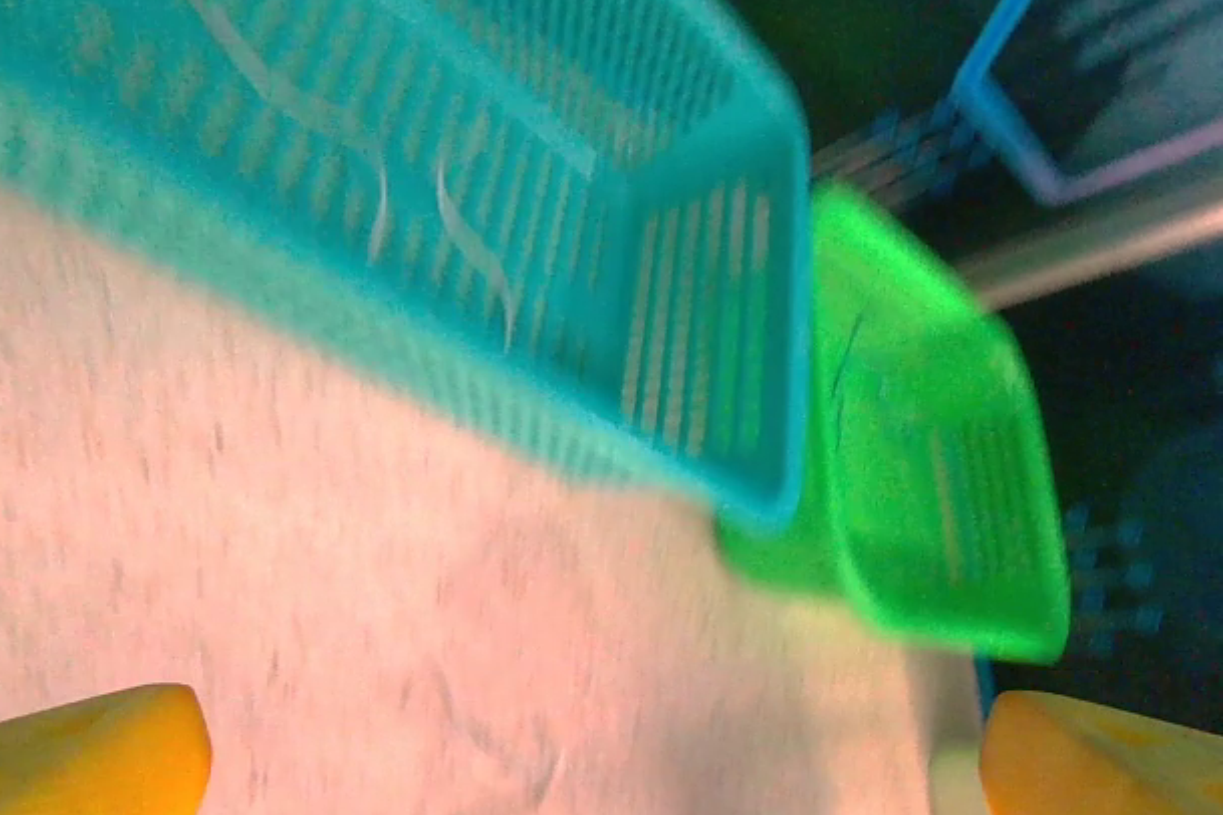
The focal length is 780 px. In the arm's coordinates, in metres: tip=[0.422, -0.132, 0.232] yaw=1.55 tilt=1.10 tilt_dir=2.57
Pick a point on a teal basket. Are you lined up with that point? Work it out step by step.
Teal basket: pixel (515, 183)
Spot straight below the gripper: (87, 744)
Offset right in the picture ≈ 0.134 m
Offset up in the picture ≈ 0.277 m
Picture right, in the arm's axes = (cos(yaw), sin(yaw)) = (cos(1.55), sin(1.55)) = (0.021, 1.000)
Picture up, in the arm's axes = (-sin(yaw), cos(yaw)) = (-1.000, 0.021)
Move = offset right × picture right + offset up × picture up = 0.134 × (0.021, 1.000) + 0.277 × (-1.000, 0.021) = (-0.274, 0.140) m
Target = tip + move = (0.422, -0.132) + (-0.274, 0.140) = (0.148, 0.008) m
Length of the move = √((-0.274)² + 0.140²) = 0.308 m
Lined up (within 0.02 m)? 0.308 ≥ 0.02, so no
